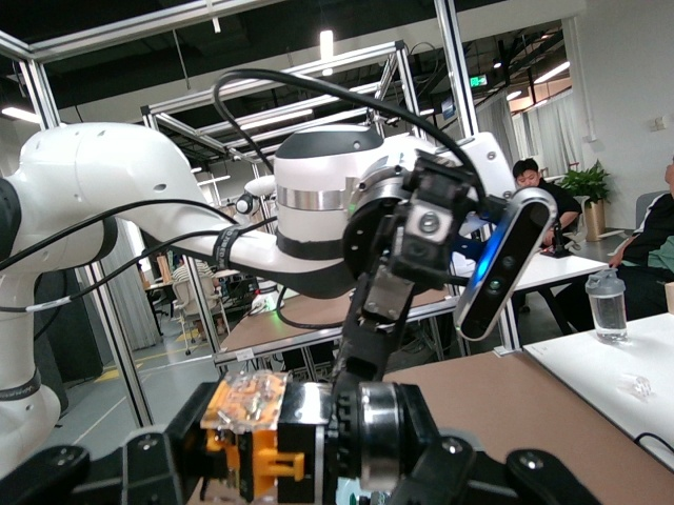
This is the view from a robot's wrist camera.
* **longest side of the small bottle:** 20cm
